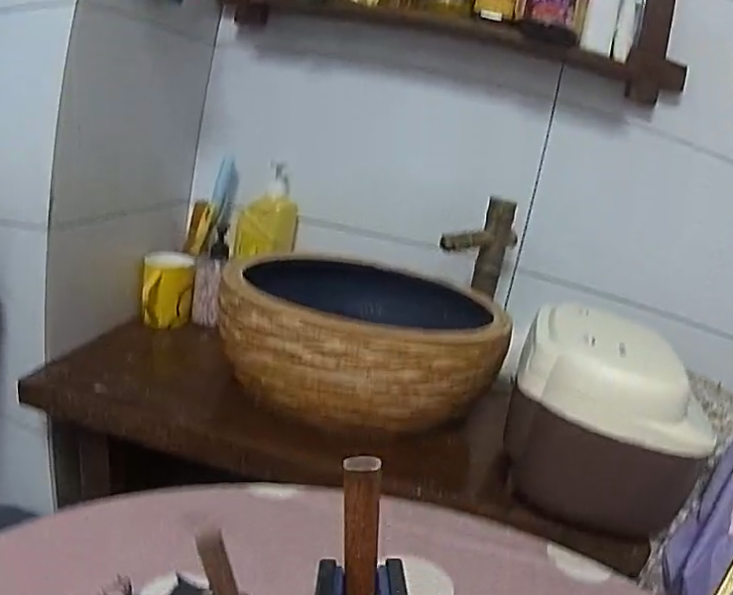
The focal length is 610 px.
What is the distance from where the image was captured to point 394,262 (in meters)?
1.047

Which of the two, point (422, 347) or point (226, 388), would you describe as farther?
point (226, 388)

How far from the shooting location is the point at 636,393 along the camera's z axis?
527 mm

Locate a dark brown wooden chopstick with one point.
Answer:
(361, 536)

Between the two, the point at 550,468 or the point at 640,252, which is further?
the point at 640,252

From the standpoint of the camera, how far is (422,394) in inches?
26.00

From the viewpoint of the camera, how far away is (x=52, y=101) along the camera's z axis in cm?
66.7

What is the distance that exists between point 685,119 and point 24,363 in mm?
1091

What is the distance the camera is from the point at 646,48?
863mm

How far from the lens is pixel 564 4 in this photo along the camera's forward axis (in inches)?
31.21

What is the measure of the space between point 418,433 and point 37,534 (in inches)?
17.51

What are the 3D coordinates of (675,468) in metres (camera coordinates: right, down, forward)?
(0.310, 0.157, 0.533)

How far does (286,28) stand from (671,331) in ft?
2.778

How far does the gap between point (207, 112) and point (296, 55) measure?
18.8cm

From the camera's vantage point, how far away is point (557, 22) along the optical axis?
799 mm

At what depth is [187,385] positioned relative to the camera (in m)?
0.752

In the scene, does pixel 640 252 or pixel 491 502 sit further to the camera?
pixel 640 252

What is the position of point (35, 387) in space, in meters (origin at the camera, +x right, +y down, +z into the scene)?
(-0.415, 0.096, 0.678)
